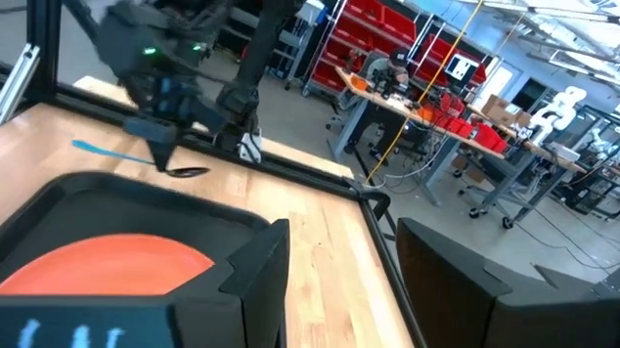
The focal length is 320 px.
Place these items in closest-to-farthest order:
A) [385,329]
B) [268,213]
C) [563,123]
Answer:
[385,329] < [268,213] < [563,123]

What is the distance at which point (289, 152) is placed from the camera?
2.890ft

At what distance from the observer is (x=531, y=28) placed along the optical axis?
4.575 metres

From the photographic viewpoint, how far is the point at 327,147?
3.247m

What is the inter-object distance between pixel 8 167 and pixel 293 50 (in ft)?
13.143

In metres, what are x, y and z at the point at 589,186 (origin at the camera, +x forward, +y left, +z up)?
(4.759, -4.262, -0.186)

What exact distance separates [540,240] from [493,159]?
48.44 inches

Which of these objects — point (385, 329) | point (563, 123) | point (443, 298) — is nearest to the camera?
point (443, 298)

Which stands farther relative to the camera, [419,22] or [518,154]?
[419,22]

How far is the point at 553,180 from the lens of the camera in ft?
10.691

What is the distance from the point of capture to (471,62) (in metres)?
3.616

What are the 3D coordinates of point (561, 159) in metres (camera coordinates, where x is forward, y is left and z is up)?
(3.134, -2.529, 0.143)

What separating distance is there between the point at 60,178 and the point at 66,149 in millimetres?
109

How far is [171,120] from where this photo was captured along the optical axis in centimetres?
43.6

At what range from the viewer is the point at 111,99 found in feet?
2.227

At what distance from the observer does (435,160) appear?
3.446 m

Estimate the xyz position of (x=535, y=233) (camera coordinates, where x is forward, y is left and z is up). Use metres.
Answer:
(3.765, -2.719, -0.714)

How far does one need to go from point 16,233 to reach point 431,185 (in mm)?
3590

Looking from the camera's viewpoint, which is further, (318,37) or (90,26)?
(318,37)

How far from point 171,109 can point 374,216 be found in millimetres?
514

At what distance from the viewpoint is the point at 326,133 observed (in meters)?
3.581

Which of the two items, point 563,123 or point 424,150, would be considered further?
point 424,150

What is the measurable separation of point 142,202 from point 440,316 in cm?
53.1
